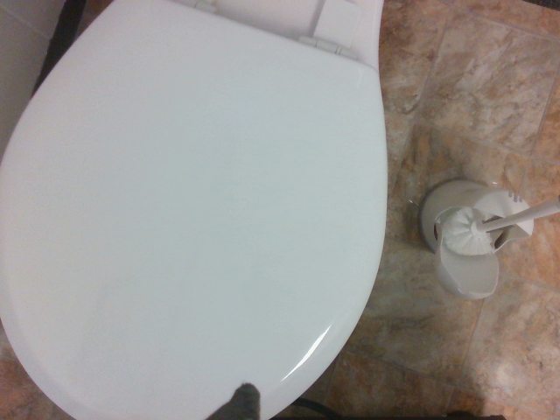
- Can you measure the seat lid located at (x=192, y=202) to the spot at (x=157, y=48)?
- 5.5 inches.
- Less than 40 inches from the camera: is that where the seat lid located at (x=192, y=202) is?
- Yes.
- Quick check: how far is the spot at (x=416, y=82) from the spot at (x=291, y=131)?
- 18.1 inches.
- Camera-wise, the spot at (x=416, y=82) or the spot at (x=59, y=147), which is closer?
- The spot at (x=59, y=147).
